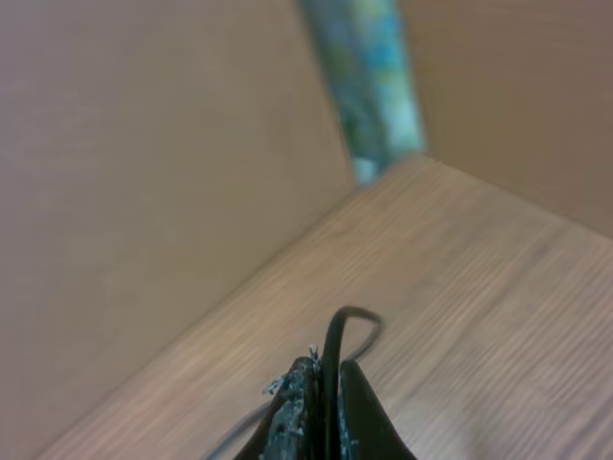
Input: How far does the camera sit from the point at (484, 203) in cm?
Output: Roughly 33.7 centimetres from the viewpoint.
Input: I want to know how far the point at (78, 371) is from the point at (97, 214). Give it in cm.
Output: Around 12.6 centimetres, point to point.
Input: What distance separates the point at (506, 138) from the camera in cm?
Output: It's about 31.0 centimetres away.
